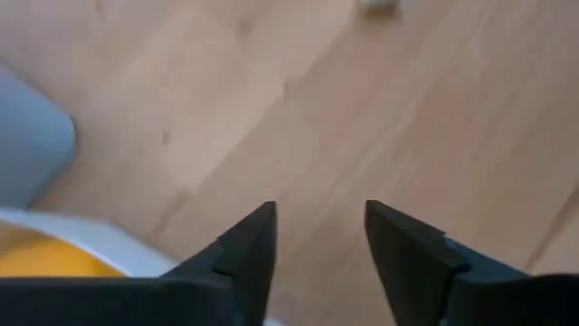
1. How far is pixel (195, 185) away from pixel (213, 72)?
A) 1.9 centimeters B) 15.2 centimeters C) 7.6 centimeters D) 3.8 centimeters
C
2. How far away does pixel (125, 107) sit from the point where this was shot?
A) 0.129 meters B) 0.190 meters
B
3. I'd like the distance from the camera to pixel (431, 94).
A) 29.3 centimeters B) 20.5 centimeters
B
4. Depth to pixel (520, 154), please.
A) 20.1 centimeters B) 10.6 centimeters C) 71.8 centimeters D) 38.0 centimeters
A
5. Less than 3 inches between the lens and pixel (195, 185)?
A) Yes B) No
B
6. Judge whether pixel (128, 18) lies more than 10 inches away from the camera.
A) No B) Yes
A
